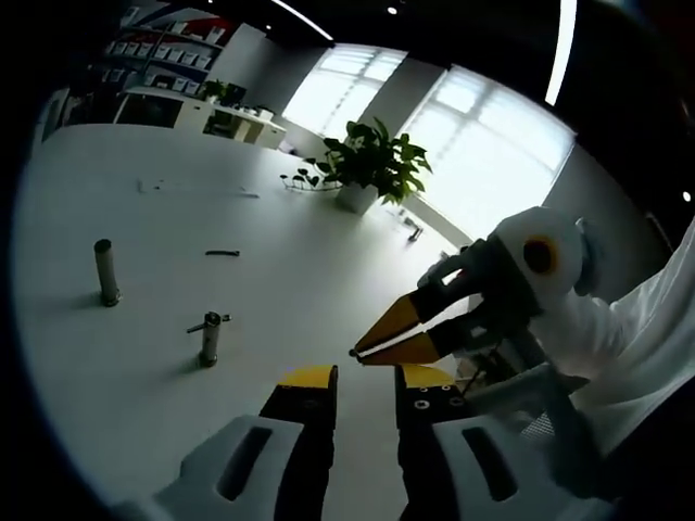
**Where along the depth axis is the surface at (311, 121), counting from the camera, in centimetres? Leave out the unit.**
315.2

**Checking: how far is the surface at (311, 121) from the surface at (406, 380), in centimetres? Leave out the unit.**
397.8

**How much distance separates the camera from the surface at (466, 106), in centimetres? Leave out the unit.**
203.7

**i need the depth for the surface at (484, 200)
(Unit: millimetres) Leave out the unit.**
2145

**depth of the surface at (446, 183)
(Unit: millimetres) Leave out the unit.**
2318

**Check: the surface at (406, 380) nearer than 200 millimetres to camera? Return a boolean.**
true

